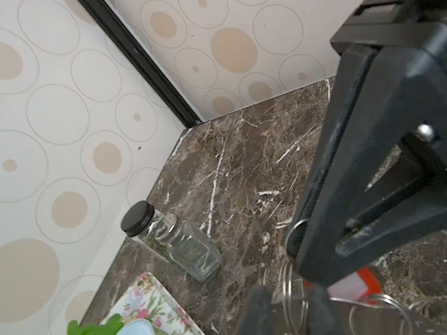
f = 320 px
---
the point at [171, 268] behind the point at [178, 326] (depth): 8cm
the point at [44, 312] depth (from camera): 58cm
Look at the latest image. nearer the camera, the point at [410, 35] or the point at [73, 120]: the point at [410, 35]
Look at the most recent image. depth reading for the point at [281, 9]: 58cm
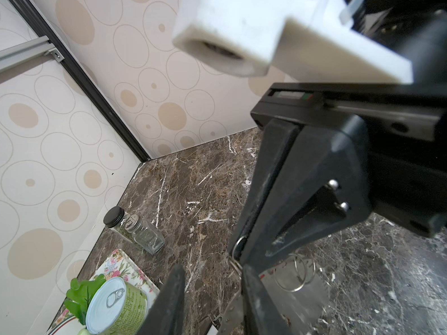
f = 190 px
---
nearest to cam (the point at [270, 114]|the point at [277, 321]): the point at [277, 321]
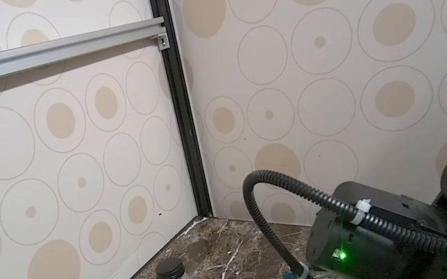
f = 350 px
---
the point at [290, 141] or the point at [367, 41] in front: the point at [367, 41]
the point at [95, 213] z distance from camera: 64cm
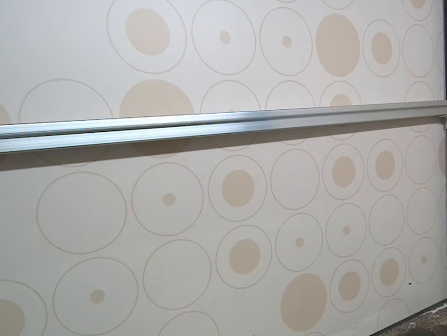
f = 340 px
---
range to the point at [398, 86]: 68cm
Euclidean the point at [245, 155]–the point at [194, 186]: 10cm
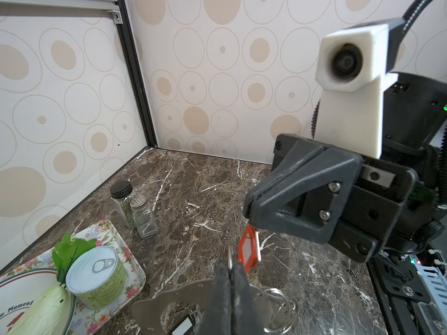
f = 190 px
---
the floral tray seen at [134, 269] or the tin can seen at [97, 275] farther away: the floral tray
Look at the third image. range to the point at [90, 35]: 62cm
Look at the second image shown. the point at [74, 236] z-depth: 50cm
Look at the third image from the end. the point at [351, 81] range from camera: 69cm
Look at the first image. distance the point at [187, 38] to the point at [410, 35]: 67cm
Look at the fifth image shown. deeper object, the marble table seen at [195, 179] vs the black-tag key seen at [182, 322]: the marble table
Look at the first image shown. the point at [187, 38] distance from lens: 70cm
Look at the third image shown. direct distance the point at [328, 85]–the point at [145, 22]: 38cm
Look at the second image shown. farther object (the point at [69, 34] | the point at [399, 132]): the point at [69, 34]
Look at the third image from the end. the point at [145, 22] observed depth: 75cm
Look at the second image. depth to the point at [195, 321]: 29cm
